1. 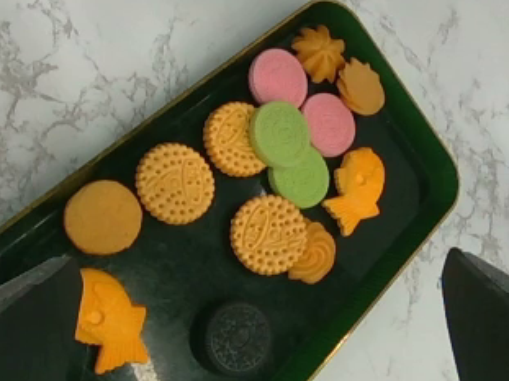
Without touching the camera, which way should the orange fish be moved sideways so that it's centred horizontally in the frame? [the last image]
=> left
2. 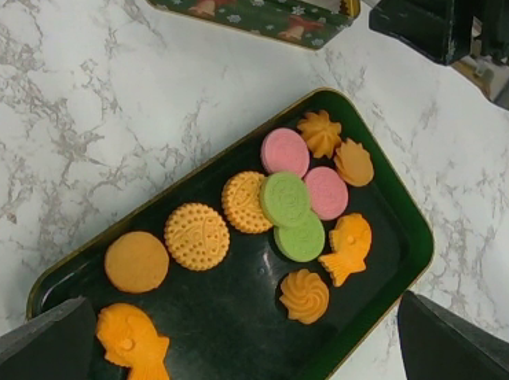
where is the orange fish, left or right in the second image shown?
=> left
